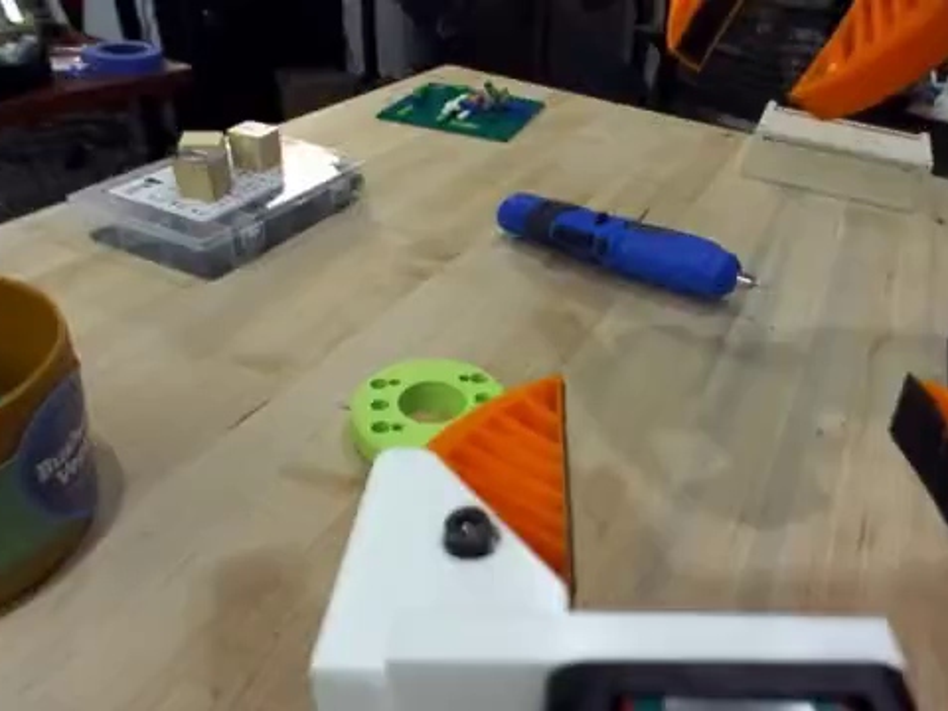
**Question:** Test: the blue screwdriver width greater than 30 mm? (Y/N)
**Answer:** Y

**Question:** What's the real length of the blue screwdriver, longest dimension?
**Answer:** Approximately 221 mm

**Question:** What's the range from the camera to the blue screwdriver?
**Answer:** Approximately 564 mm

